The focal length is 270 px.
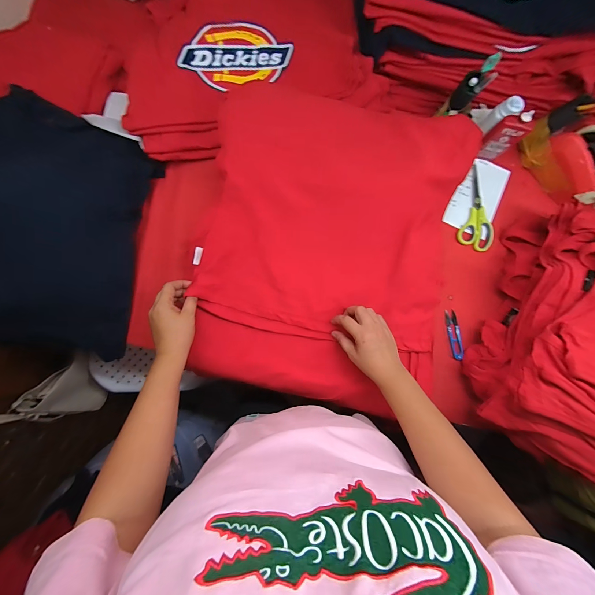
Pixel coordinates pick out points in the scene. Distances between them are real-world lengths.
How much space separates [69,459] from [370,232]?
3.687ft

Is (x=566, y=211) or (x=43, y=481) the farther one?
(x=43, y=481)

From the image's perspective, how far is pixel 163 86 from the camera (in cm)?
52.1

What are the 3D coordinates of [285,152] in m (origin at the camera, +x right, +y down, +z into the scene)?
(-0.024, -0.288, 0.531)

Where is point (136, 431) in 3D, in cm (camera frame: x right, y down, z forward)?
(-22.2, 18.5, 36.7)

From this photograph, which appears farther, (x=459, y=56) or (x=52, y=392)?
(x=52, y=392)

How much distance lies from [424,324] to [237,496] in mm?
459

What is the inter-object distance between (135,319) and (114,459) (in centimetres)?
28.7

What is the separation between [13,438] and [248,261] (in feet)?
2.57

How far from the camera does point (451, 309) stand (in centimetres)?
57.5

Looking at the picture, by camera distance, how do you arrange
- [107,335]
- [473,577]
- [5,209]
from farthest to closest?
[107,335] → [5,209] → [473,577]

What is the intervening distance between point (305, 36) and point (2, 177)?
0.63 m

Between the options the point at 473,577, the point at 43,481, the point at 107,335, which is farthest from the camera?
the point at 43,481

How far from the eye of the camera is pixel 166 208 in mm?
585

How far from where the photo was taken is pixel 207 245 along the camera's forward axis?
1.707ft

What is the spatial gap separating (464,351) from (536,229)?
0.921 feet

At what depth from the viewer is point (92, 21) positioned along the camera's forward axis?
58.8 cm

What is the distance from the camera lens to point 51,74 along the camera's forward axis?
1.801 feet

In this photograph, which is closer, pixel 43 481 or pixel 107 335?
pixel 107 335

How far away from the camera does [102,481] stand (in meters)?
0.33

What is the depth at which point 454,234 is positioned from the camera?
57.8 centimetres

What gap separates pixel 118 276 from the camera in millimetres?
600

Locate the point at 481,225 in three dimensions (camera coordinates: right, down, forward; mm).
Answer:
(397, -155, 577)
